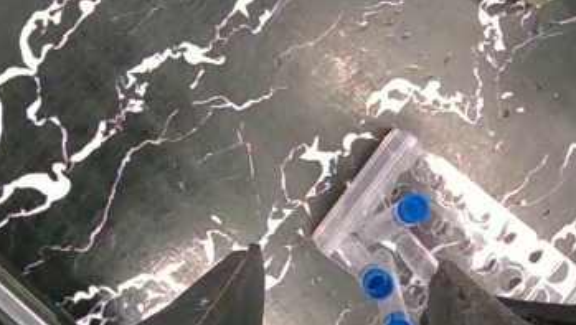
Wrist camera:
Question: How far does the surface at 210,15 lie from the point of view of this shot?
[a] 0.373 m
[b] 0.081 m
[c] 0.174 m
Answer: a

Question: Any idea how far the surface at 136,75 is from the surface at 345,211?
[a] 0.130 m
[b] 0.076 m
Answer: a

Question: what is distance of the surface at 345,211 to the camera
[a] 1.508 m
[b] 0.762 m
[c] 0.386 m
[d] 2.982 m
Answer: c

Question: What's the z-distance of the surface at 347,103 from the camera?
[a] 0.102 m
[b] 0.384 m
[c] 0.053 m
[d] 0.198 m
Answer: b

Question: Camera-to-surface at 256,142 range?
[a] 0.079 m
[b] 0.382 m
[c] 0.134 m
[d] 0.226 m
Answer: b

